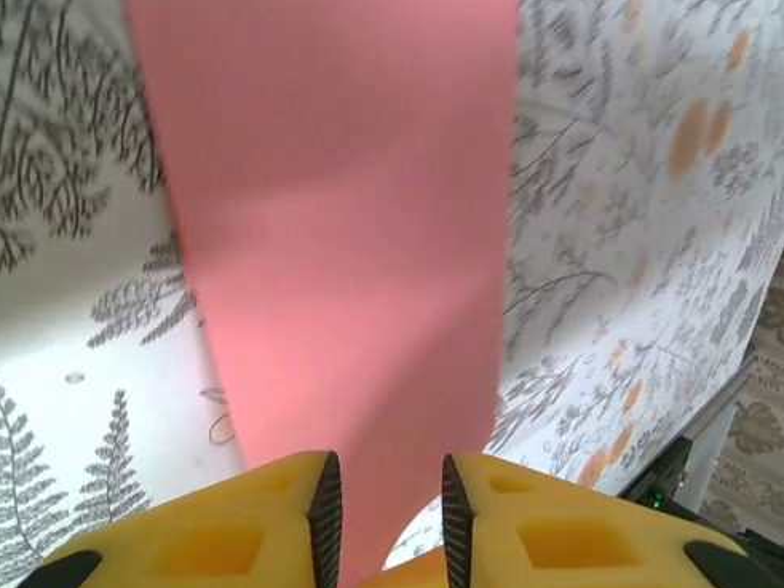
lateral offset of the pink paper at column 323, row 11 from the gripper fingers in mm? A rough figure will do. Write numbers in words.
thirteen millimetres to the left

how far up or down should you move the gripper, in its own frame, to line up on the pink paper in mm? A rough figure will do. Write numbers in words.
sixty-one millimetres up

